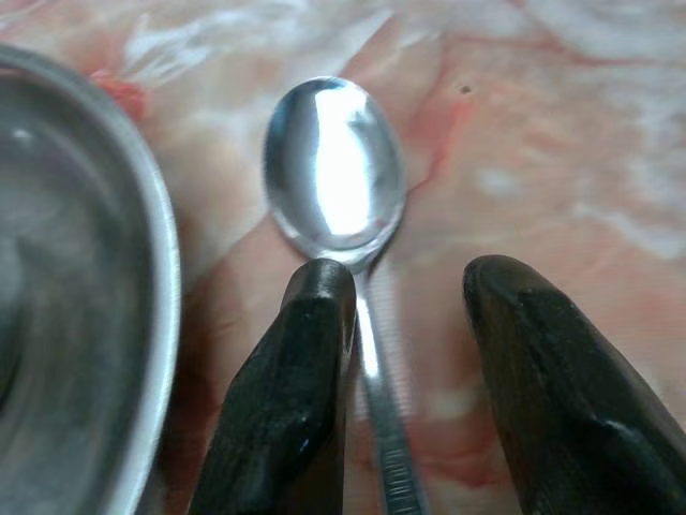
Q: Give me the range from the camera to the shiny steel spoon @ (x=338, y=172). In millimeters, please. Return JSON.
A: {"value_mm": 126}
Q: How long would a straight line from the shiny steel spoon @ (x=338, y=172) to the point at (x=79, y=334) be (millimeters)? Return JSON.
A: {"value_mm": 83}
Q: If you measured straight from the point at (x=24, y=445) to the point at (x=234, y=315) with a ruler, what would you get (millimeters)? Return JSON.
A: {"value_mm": 57}
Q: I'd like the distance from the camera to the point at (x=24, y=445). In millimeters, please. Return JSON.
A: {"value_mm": 105}
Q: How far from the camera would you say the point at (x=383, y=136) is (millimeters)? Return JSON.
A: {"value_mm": 130}
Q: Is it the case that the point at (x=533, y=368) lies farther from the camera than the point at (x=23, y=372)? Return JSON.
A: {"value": false}
